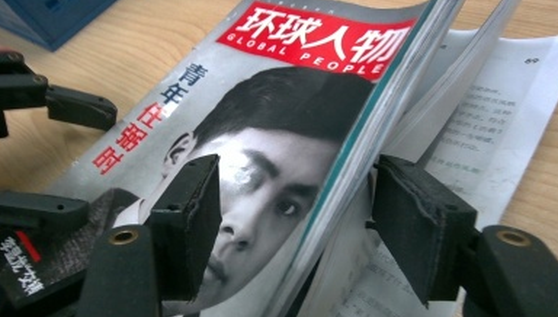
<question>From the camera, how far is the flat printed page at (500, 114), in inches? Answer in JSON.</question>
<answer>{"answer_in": 6}</answer>
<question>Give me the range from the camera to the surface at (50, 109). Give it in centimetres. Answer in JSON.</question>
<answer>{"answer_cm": 20}</answer>
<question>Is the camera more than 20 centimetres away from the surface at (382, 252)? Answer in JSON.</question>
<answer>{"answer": false}</answer>
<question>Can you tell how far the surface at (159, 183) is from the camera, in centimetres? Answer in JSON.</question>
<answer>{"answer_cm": 17}</answer>
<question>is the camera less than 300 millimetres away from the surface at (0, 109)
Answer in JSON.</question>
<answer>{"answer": true}</answer>
